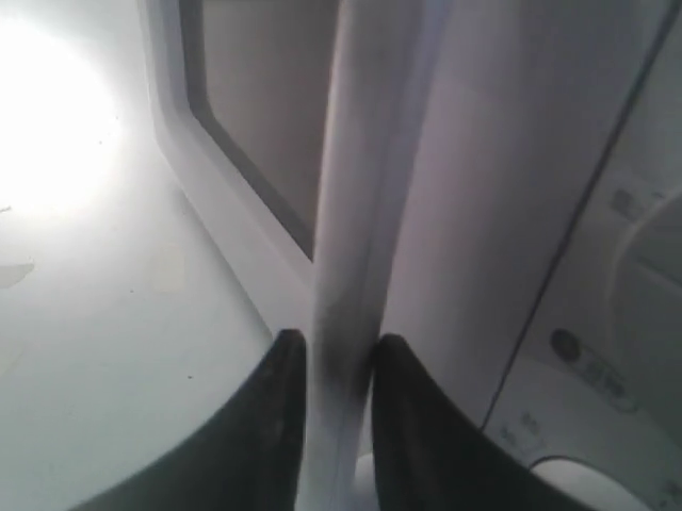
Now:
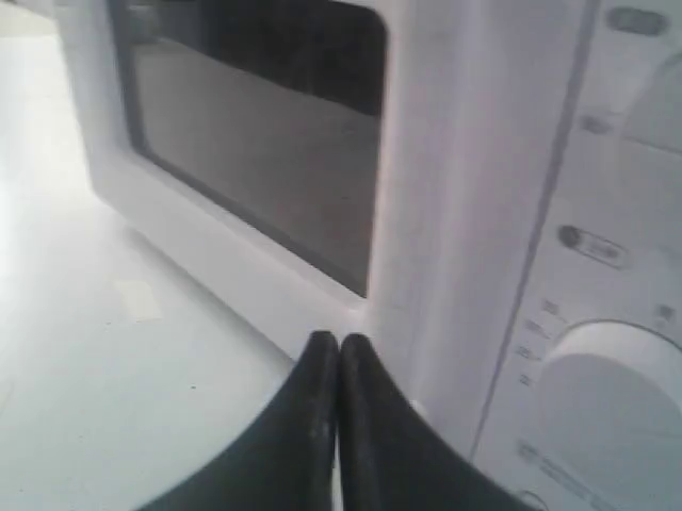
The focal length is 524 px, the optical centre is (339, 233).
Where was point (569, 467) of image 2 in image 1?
out of view
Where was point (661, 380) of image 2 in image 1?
out of view
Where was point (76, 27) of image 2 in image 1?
out of view
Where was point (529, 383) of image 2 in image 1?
out of view
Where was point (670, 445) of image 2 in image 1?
out of view
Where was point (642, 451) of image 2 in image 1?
out of view
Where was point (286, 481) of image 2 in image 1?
on the gripper
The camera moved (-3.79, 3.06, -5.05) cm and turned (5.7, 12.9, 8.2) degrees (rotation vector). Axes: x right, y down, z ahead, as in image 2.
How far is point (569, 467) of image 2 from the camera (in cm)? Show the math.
Same point in image 1: out of view, so can't triangulate
Depth by eye: about 16.3 cm
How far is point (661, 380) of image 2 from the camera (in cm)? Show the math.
Same point in image 1: out of view, so can't triangulate
Depth by eye: about 12.3 cm
